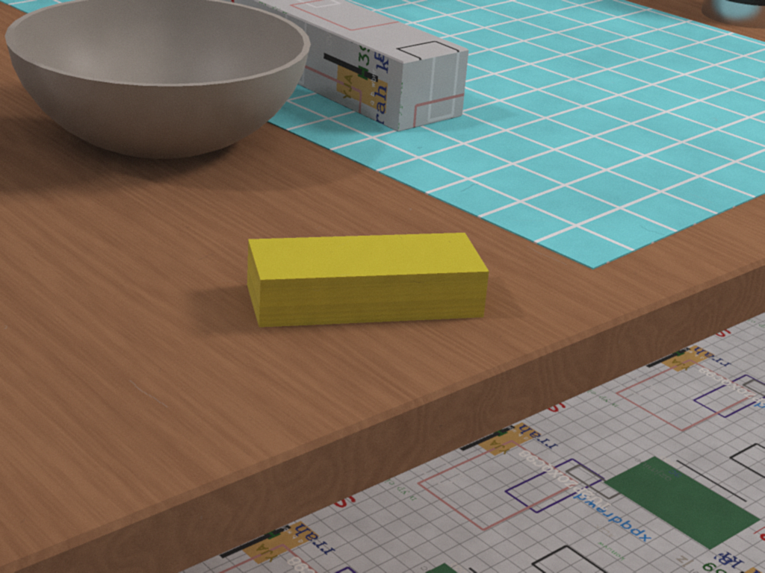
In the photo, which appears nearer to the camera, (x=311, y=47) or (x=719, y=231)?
(x=719, y=231)

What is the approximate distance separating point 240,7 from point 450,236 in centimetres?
22.2

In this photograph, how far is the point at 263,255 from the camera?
51.4 centimetres

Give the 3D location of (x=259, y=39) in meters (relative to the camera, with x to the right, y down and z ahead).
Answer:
(-0.061, -0.123, 0.694)

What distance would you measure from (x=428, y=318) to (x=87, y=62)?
26.6 cm

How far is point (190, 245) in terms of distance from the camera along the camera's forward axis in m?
0.562

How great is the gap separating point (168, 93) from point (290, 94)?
7.2 cm

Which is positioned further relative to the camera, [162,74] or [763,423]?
[763,423]

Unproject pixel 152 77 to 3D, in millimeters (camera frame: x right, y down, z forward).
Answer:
(-117, -106, 702)

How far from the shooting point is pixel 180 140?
0.610 meters

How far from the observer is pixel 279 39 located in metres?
0.683

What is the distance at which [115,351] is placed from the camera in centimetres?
48.3

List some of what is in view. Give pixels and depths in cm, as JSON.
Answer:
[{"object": "bowl", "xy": [158, 57], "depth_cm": 70.6}, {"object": "block", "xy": [365, 279], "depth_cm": 50.6}]

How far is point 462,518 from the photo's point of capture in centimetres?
147.1

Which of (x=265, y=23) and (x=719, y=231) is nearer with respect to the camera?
(x=719, y=231)

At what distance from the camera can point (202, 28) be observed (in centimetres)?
70.7

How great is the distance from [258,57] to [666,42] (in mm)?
294

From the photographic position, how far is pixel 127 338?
19.36 inches
